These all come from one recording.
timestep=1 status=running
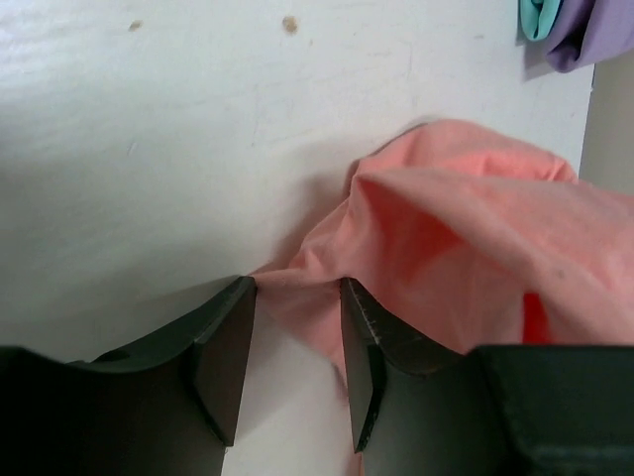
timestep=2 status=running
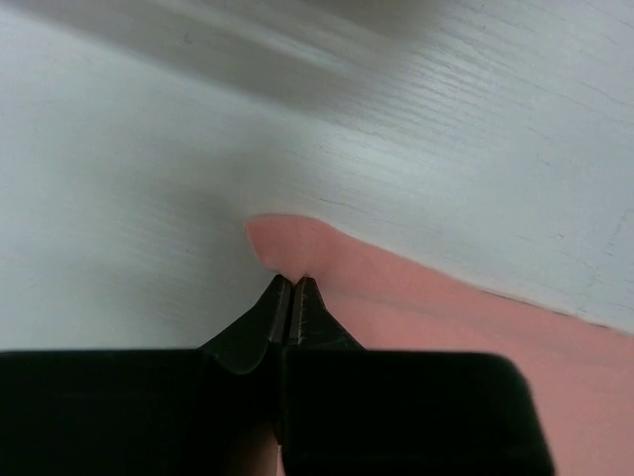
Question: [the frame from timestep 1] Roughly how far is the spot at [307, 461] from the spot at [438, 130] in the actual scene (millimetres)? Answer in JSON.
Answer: {"estimate_mm": 184}

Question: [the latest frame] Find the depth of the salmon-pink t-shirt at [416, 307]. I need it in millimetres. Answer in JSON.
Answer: {"estimate_mm": 158}

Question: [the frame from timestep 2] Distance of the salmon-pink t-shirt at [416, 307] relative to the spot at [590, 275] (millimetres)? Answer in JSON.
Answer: {"estimate_mm": 74}

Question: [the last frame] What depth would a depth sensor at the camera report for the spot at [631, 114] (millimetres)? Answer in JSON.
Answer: {"estimate_mm": 137}

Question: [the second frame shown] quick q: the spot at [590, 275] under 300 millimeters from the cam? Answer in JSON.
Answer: {"estimate": true}

